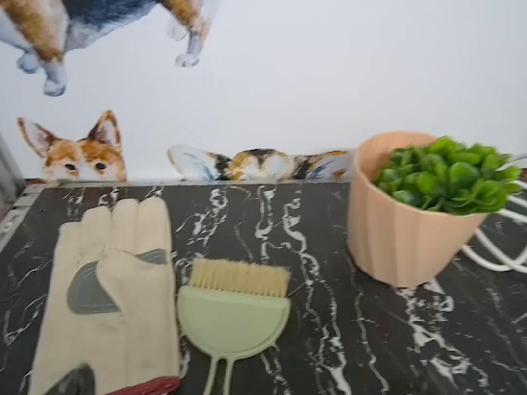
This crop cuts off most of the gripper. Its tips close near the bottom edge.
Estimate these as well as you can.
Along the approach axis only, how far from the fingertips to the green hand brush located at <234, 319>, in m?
0.186 m from the fingertips.

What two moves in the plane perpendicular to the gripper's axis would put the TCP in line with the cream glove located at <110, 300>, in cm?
To line the gripper up with the cream glove located at <110, 300> in its own frame, it should move 15.2 cm left and 15.8 cm down.

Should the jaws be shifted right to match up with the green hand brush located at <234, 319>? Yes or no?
no

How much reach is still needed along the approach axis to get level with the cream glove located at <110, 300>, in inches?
8.0 in ahead.

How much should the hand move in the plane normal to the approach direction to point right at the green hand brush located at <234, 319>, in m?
Move the gripper 0.021 m left and 0.167 m down.

